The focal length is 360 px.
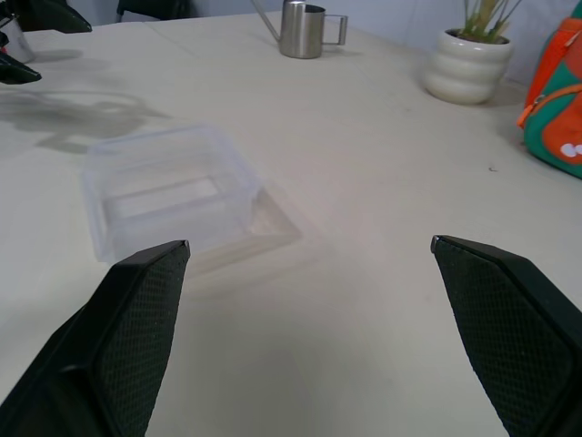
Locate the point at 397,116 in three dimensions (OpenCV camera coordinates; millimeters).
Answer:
(140, -128, 455)

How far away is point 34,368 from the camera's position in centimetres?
5.5

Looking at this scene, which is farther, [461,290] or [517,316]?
[461,290]

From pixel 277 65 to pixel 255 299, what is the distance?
1.482ft

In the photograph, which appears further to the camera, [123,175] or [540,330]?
[123,175]

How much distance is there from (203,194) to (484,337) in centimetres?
26.1

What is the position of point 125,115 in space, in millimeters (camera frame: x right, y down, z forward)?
(-184, -116, 407)

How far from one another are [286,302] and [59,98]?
0.391 metres

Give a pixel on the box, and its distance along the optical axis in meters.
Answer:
(174,196), 0.303 meters

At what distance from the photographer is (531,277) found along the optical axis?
7.0 centimetres

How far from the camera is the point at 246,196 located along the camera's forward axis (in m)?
0.306

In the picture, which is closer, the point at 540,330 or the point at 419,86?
the point at 540,330

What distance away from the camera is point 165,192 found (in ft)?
1.005

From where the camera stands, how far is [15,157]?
32.9 centimetres

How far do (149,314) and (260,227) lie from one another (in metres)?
0.208

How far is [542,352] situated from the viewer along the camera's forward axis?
0.199ft

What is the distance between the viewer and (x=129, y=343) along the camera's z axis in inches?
2.52

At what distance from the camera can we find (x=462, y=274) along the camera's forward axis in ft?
0.288
